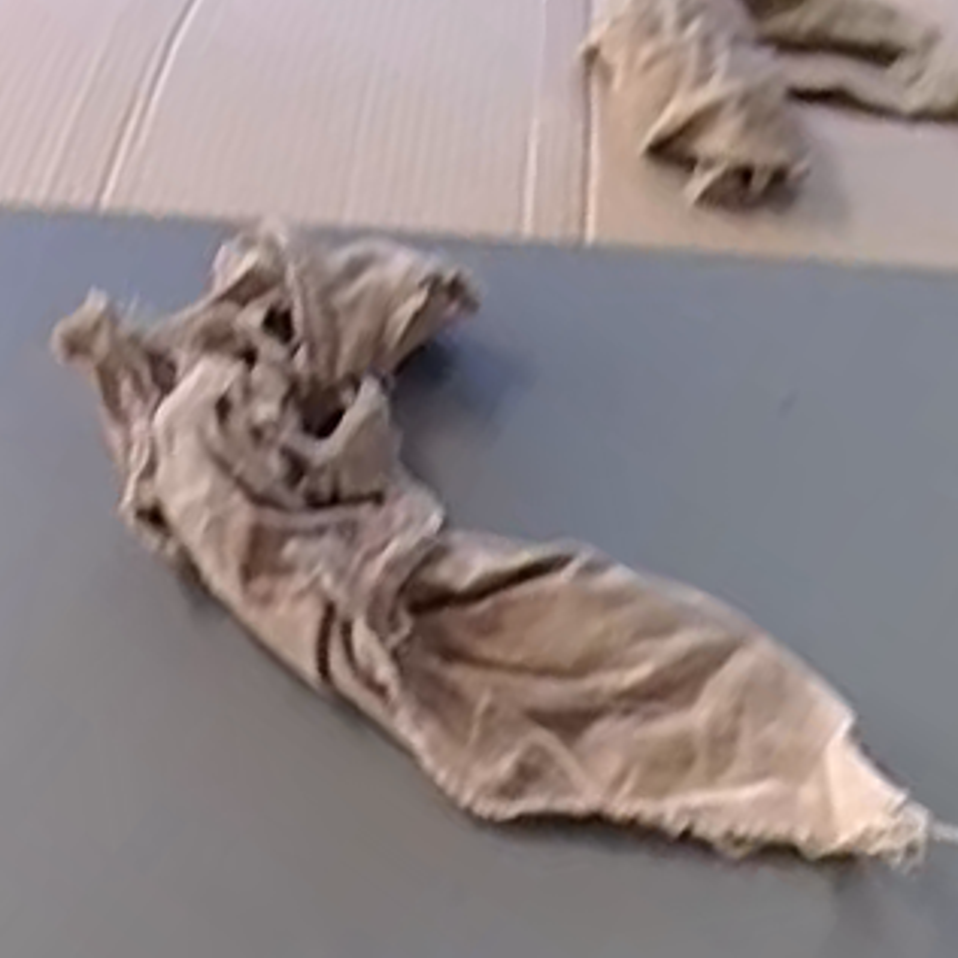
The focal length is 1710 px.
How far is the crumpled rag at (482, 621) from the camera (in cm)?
52.5
